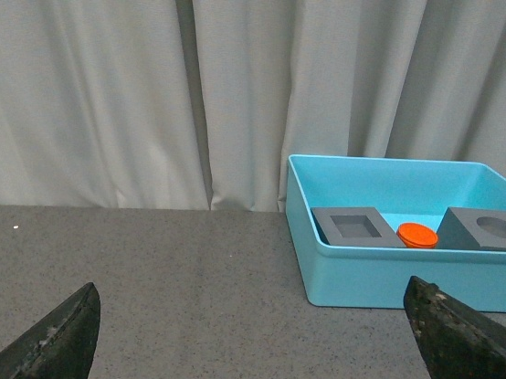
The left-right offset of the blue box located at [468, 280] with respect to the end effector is 285 mm right.
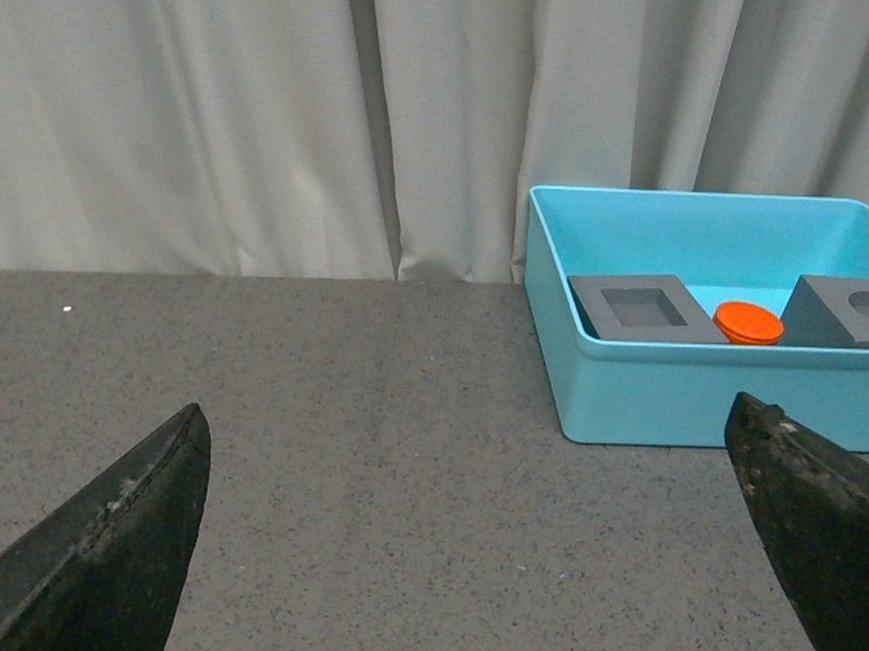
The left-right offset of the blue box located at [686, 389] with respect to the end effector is 183 mm right.
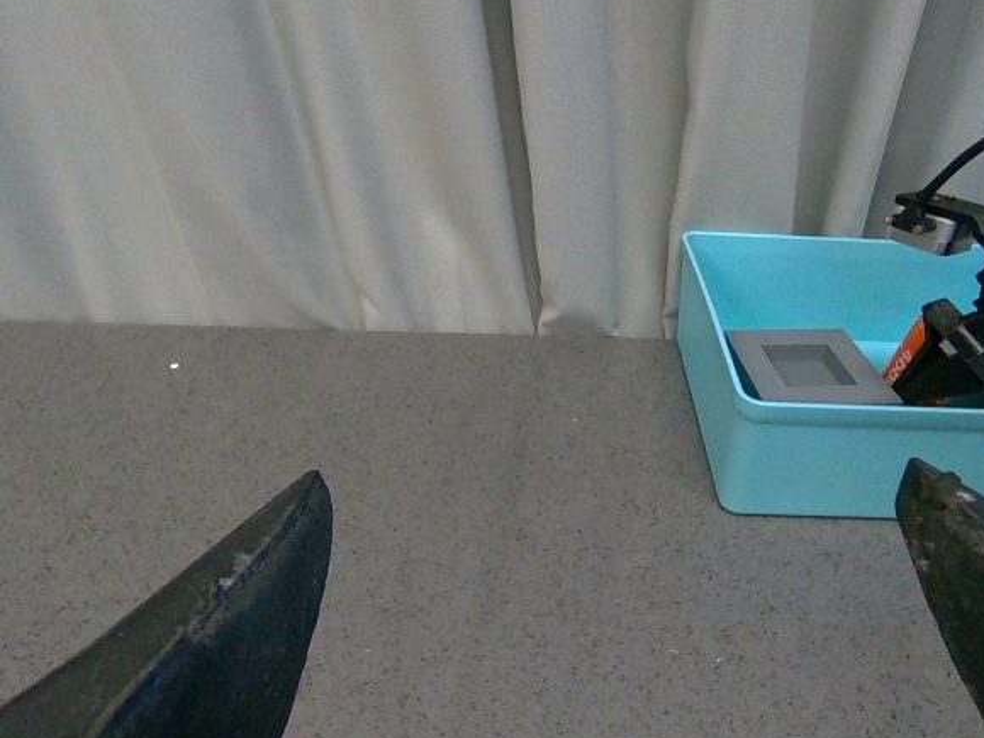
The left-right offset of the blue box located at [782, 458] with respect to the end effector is 140 mm right.
